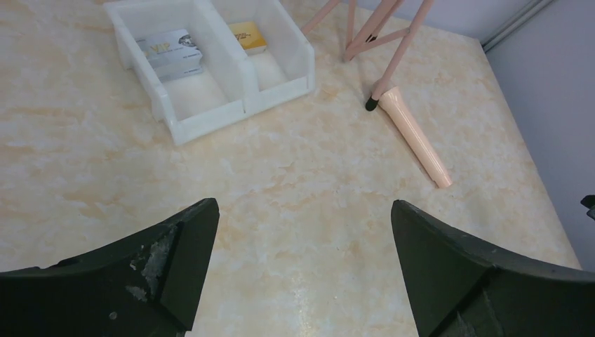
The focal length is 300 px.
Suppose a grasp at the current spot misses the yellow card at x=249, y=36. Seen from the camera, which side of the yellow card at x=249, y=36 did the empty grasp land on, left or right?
right
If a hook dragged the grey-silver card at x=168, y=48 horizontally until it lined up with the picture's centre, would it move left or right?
right
